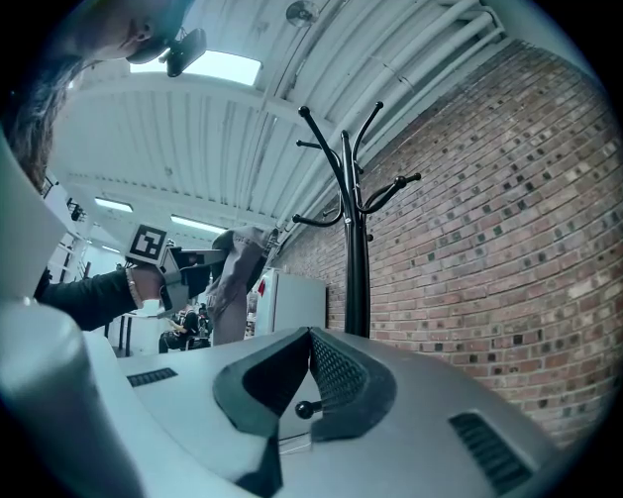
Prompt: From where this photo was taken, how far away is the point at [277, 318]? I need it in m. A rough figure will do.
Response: 1.1m.

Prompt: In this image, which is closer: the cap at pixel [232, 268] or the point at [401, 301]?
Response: The cap at pixel [232, 268].

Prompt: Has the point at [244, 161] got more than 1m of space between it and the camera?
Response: Yes.

